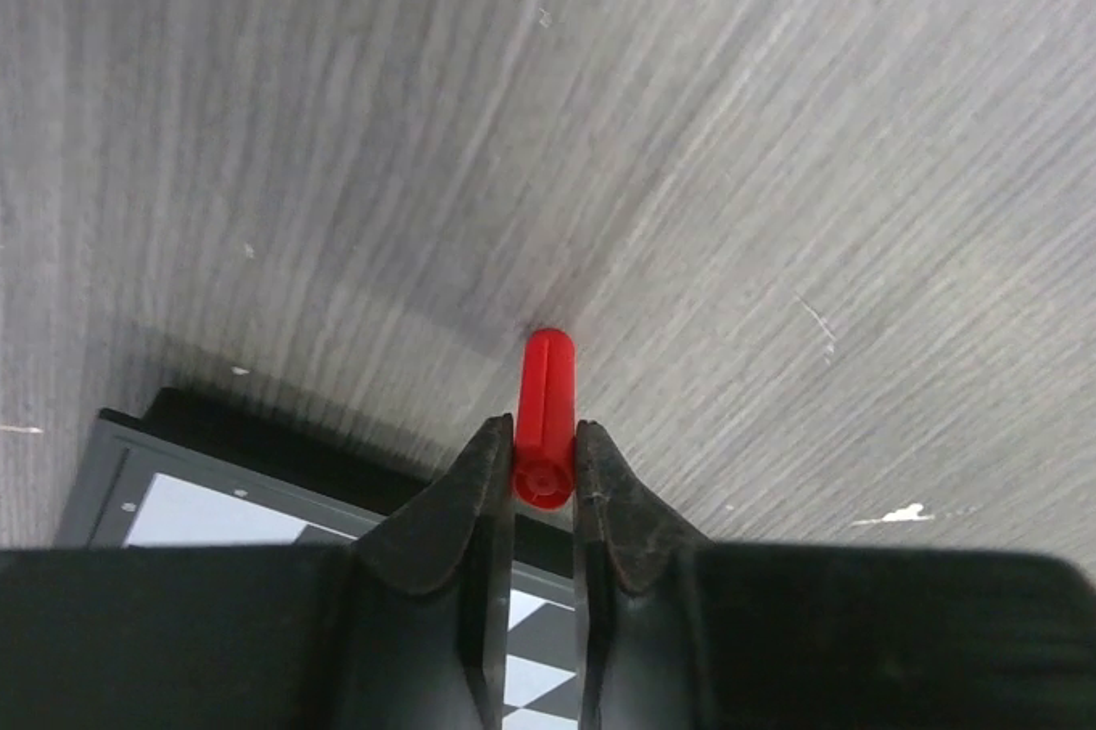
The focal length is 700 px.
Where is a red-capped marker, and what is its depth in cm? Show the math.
Position in the image: (544, 428)
Opposite edges: (518, 418), (576, 420)
Size in pixels = sqrt((576 - 518)**2 + (420 - 418)**2) = 58 px
True size ~ 1.1 cm
Depth = focal length * true size / size in pixels = 700 * 1.1 / 58 = 13.3 cm
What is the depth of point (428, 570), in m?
0.070
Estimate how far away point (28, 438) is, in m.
0.180
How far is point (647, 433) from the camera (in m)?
0.180
